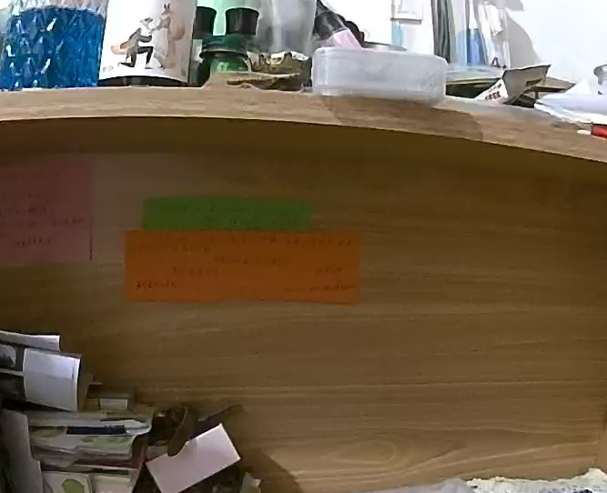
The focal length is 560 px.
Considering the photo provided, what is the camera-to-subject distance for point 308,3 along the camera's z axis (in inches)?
14.74

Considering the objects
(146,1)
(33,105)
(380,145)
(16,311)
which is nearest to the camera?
(33,105)

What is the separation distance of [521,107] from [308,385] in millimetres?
318

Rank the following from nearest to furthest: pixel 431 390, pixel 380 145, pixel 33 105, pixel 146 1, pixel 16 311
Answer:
pixel 33 105
pixel 146 1
pixel 380 145
pixel 16 311
pixel 431 390

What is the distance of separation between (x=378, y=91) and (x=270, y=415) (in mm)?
340

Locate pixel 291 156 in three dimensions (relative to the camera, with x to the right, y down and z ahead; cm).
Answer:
(-1.0, -7.8, 48.1)

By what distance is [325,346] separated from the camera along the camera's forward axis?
503mm

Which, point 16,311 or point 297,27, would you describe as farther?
point 16,311

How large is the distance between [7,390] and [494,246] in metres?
0.44

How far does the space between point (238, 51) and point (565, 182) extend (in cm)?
37.8

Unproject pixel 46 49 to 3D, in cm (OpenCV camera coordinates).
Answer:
(-13.9, -11.5, 27.3)

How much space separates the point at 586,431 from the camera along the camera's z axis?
56.4 cm

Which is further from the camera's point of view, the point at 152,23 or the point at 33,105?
the point at 152,23

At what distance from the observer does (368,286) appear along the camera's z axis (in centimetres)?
50.5

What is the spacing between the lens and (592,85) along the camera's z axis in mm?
442

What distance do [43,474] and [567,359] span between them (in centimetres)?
52.0

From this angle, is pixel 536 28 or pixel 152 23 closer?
pixel 152 23

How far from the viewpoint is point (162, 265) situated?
0.47m

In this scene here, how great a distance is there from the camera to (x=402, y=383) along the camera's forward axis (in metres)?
0.52

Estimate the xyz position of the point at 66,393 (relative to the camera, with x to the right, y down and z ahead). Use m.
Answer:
(-0.164, 0.095, 0.352)

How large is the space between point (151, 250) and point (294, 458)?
237 mm

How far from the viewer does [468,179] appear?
0.51 m

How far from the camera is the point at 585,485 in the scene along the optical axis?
0.51 meters
